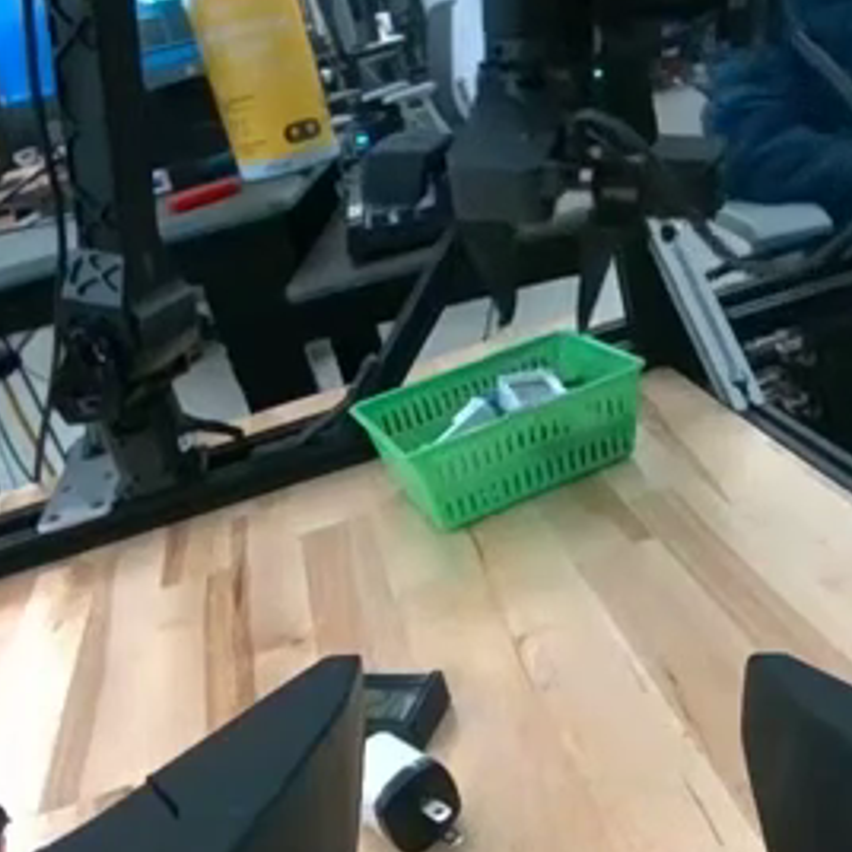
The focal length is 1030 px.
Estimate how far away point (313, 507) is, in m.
0.65
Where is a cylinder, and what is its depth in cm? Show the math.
Location: (243, 4)
Edges: (209, 71), (307, 44)
Size in pixels = √((307 − 209)² + (71 − 44)²) = 102 px
Actual size ≈ 9.8 cm
Depth = focal length × actual size / size in pixels = 1030 × 9.8 / 102 = 99.0 cm
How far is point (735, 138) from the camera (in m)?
1.27
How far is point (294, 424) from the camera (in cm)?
74.4
